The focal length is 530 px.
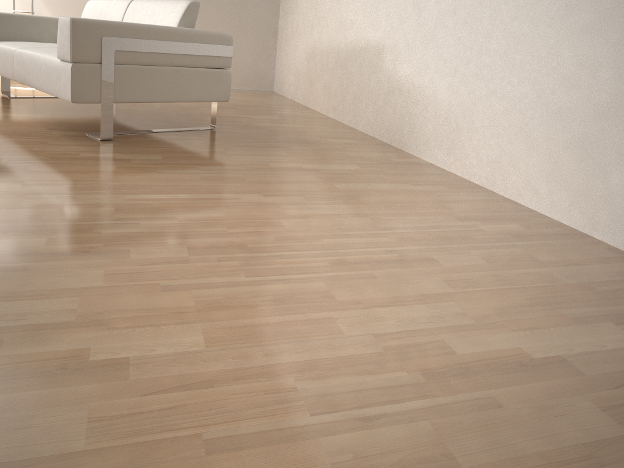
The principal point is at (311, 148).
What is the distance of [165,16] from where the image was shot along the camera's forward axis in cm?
306

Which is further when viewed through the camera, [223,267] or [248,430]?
[223,267]

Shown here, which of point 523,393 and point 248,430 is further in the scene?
point 523,393

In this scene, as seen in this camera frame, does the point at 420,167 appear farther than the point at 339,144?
No

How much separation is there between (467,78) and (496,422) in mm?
1893

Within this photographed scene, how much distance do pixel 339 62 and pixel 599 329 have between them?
10.2 ft

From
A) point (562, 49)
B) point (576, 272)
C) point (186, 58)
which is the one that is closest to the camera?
point (576, 272)

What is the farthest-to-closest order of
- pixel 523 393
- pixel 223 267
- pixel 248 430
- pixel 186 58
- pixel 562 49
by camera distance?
pixel 186 58
pixel 562 49
pixel 223 267
pixel 523 393
pixel 248 430

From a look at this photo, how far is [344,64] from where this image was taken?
397 centimetres

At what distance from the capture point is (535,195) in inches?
81.8

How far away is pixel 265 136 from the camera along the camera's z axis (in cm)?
312

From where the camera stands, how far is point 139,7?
10.9 ft

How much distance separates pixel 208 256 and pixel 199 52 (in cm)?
174

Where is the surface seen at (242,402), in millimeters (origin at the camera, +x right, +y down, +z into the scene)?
(-108, 398, 836)

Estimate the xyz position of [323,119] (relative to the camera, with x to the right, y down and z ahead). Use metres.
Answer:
(0.09, -0.23, 4.08)

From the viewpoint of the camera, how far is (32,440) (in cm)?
72

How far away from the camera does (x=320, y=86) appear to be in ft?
14.6

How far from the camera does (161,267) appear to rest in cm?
128

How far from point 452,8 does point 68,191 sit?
6.33ft

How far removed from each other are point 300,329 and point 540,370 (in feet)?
1.50

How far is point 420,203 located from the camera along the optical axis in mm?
2026

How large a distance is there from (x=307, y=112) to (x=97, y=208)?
112 inches

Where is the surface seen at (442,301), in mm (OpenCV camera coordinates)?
(304, 355, 1241)
